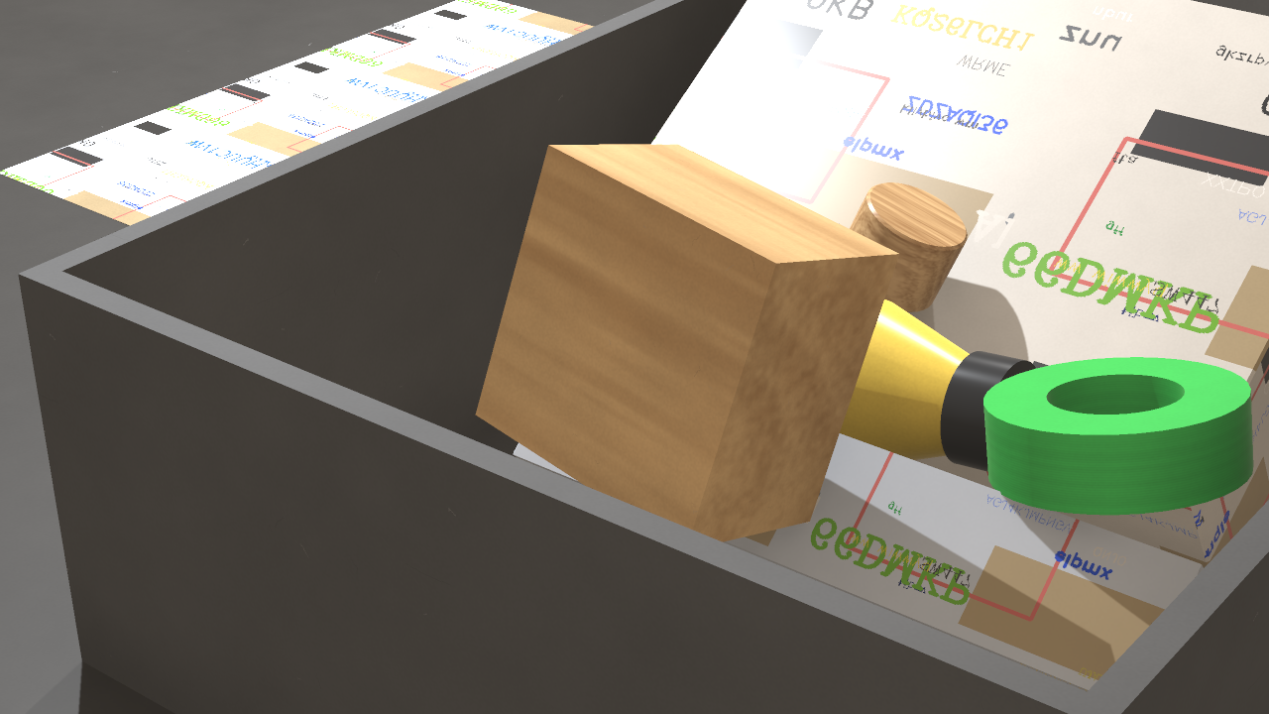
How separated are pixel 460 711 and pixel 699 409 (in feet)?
0.292

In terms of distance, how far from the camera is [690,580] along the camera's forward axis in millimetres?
413

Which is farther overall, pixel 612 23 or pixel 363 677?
pixel 612 23

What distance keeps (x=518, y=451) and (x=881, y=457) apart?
10.2 centimetres

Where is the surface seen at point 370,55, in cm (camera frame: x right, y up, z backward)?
(-12.8, 14.6, -100.9)

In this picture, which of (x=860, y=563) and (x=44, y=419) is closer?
(x=860, y=563)

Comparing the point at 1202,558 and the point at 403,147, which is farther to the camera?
the point at 403,147

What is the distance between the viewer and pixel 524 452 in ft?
1.813

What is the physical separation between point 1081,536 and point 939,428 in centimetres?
6.3

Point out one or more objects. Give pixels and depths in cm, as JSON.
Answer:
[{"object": "block", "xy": [683, 336], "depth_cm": 46.8}]

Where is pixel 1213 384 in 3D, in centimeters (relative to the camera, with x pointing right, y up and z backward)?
(13.7, -0.6, -49.3)

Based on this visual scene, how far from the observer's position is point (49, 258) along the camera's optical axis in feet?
2.662

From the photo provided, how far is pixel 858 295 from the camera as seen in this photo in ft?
1.575

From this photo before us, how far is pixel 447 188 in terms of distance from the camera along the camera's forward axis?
637 millimetres

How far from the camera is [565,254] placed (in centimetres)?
49.0

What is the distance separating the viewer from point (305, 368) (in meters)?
0.609

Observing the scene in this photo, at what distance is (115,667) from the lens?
0.571m

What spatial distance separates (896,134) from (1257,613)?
263mm
